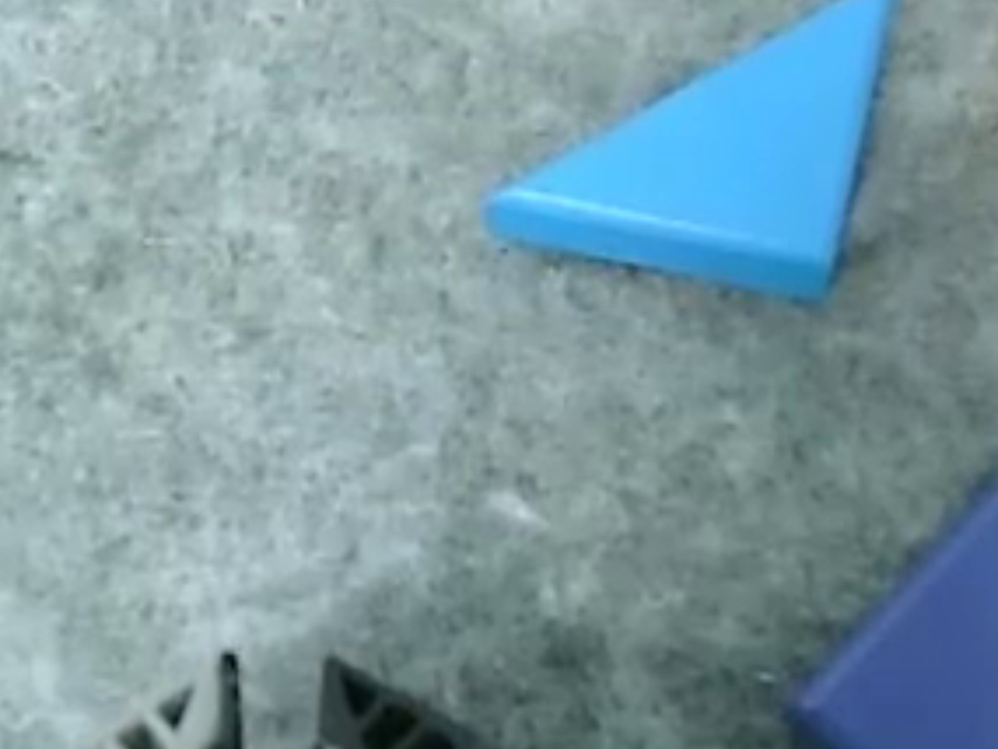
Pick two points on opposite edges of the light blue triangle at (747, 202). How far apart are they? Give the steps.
Actual span ≈ 2.4 cm
Edges: (682, 87), (802, 298)
Apparent span = √((802 − 682)² + (298 − 87)²) = 243 px
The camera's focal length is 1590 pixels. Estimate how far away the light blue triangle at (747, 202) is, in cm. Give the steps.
Distance = focal length × actual span ÷ apparent span = 1590 × 2.4 ÷ 243 = 15.7 cm
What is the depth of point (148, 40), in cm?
16.8
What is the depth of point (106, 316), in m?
0.163
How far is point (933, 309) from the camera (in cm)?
16.3
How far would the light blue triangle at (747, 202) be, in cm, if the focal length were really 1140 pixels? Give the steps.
Distance = focal length × actual span ÷ apparent span = 1140 × 2.4 ÷ 243 = 11.3 cm
